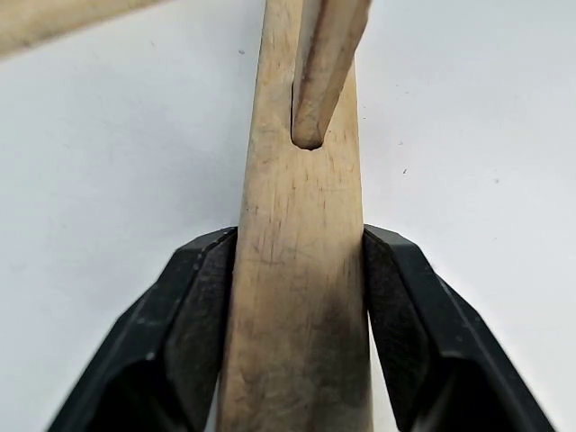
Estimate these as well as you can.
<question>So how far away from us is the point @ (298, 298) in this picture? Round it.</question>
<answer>Somewhere near 8cm.</answer>
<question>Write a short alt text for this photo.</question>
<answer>Black gripper fingers on either side of a worn wooden bar, with another wooden piece meeting it, against a pale background.</answer>
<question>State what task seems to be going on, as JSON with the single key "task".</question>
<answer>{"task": "gripping or handling a wooden piece"}</answer>
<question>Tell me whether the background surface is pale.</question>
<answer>Yes, it is.</answer>
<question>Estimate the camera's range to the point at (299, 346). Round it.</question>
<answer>About 7cm.</answer>
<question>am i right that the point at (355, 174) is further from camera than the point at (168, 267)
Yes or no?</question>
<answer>yes</answer>
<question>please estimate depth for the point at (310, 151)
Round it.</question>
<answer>The depth is 9cm.</answer>
